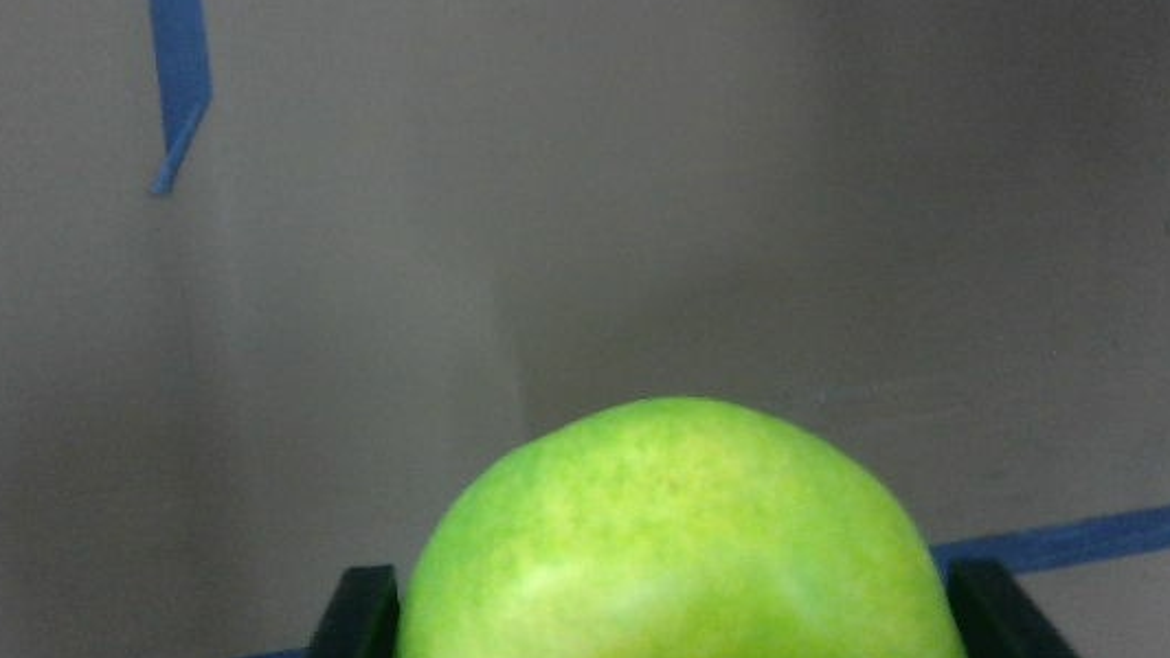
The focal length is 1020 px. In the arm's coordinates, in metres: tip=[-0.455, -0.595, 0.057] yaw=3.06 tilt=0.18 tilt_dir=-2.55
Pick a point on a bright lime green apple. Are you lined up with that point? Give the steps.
Bright lime green apple: pixel (677, 577)
Spot straight below the gripper: (666, 596)
Offset right in the picture ≈ -0.001 m
Offset up in the picture ≈ 0.008 m
Picture right, in the arm's axes = (cos(yaw), sin(yaw)) = (cos(3.06), sin(3.06)) = (-0.997, 0.082)
Picture up, in the arm's axes = (-sin(yaw), cos(yaw)) = (-0.082, -0.997)
Move = offset right · picture right + offset up · picture up = -0.001 · (-0.997, 0.082) + 0.008 · (-0.082, -0.997) = (0.000, -0.008) m
New position = tip + move = (-0.455, -0.595) + (0.000, -0.008) = (-0.455, -0.603) m
Distance to move = √(0.000² + (-0.008)²) = 0.008 m
Lined up (within 0.02 m)? 0.008 < 0.02, so yes
